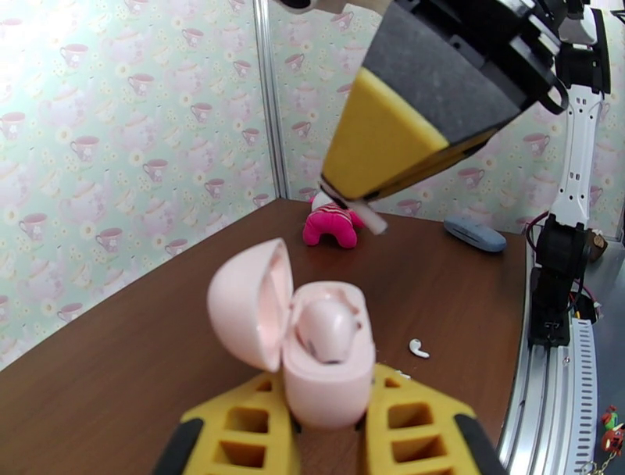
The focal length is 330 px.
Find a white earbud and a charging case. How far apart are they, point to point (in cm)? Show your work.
White earbud: at (326, 329), depth ≈ 6.4 cm
Charging case: at (255, 308), depth ≈ 6.2 cm
Offset across the image ≈ 1.5 cm
Depth offset = 6.4 − 6.2 = 0.2 cm
Total distance = √(offset across the image² + depth offset²) = √(1.5² + 0.2²) = 1.5 cm
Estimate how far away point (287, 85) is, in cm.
93.0
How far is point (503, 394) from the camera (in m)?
0.296
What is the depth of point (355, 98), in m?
0.093
